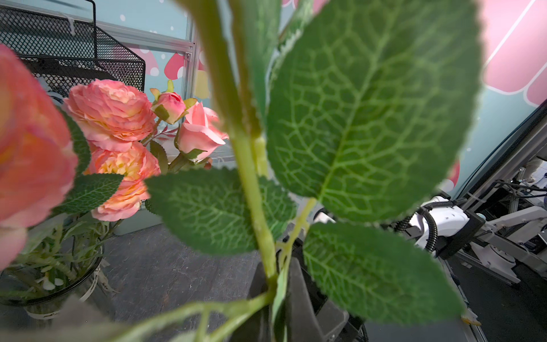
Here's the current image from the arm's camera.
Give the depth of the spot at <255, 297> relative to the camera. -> about 68 millimetres
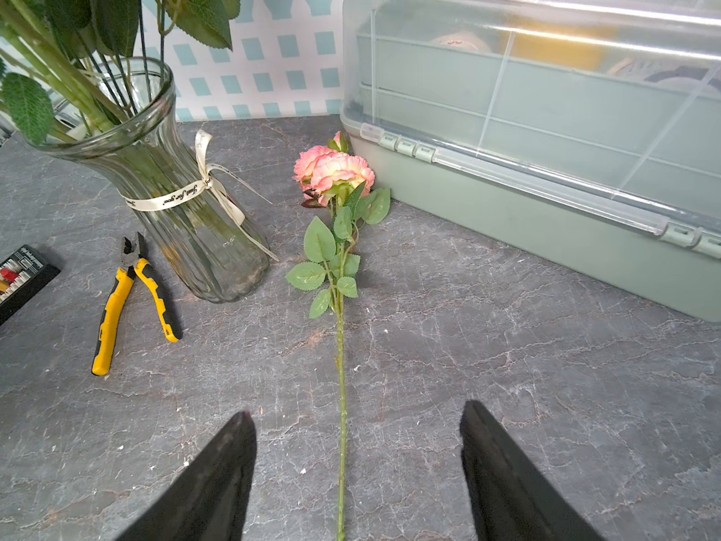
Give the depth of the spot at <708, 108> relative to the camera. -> about 194 millimetres
